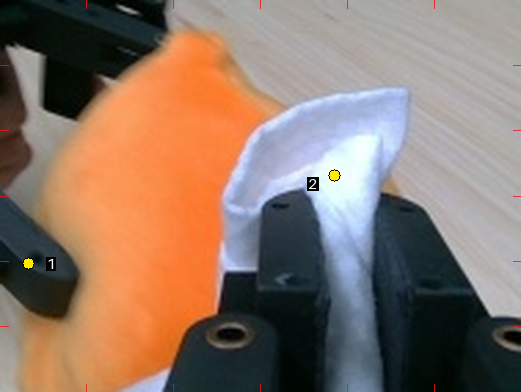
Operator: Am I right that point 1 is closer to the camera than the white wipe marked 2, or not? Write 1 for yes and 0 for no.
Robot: 0
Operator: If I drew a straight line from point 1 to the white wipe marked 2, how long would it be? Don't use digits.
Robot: Three inches.
